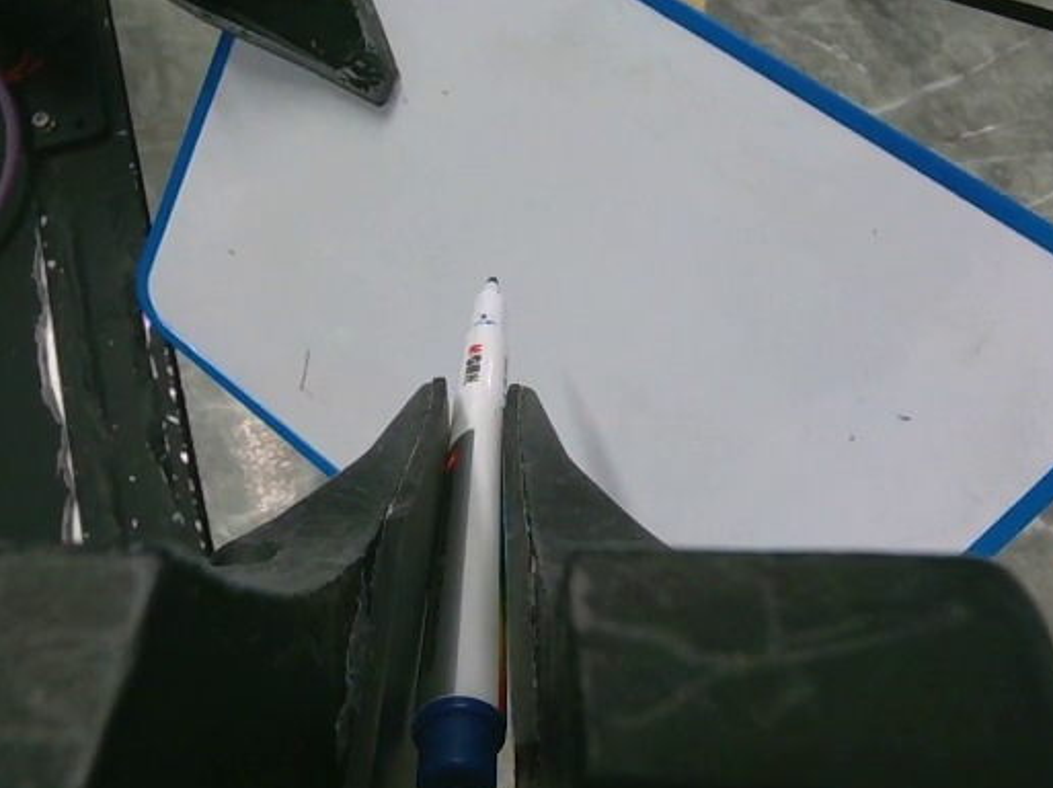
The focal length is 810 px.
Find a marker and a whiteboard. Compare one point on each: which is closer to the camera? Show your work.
Marker: pixel (460, 688), depth ≈ 8.7 cm
Whiteboard: pixel (789, 331), depth ≈ 22.7 cm
Comparison: 8.7 < 22.7
Closer: marker
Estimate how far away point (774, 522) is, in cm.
24.0
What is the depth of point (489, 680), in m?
0.089
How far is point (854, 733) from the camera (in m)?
0.030
